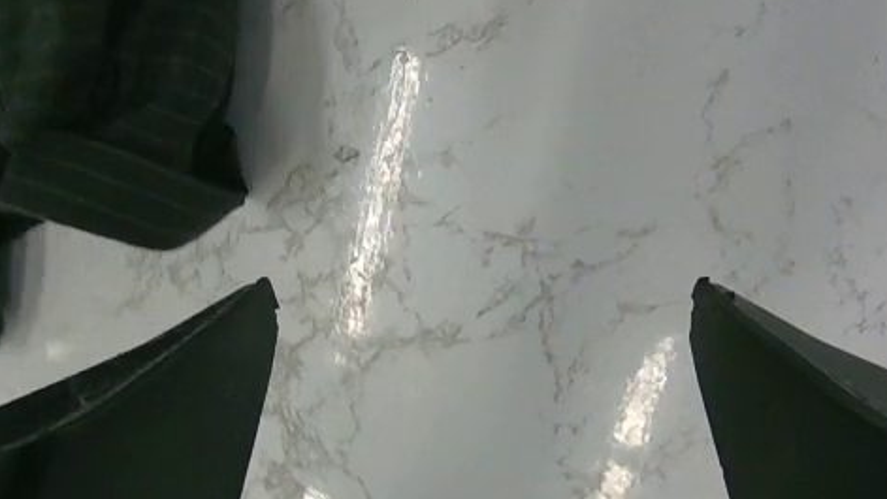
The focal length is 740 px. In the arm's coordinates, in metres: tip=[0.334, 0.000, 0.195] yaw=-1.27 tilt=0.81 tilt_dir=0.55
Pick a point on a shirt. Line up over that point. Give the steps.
Shirt: at (127, 42)
Going straight down, the gripper lands at: (588, 213)
Offset right in the image ≈ -0.194 m
Offset up in the image ≈ 0.076 m
Image right, in the arm's axes = (cos(yaw), sin(yaw)) = (cos(-1.27), sin(-1.27)) = (0.296, -0.955)
Image up, in the arm's axes = (-sin(yaw), cos(yaw)) = (0.955, 0.296)
Move = offset right × image right + offset up × image up = -0.194 × (0.296, -0.955) + 0.076 × (0.955, 0.296) = (0.015, 0.208) m
New position = tip + move = (0.334, 0.000) + (0.015, 0.208) = (0.349, 0.208) m
Distance to move = √(0.015² + 0.208²) = 0.209 m
Lined up to begin with (within 0.02 m)? 0.209 ≥ 0.02, so no
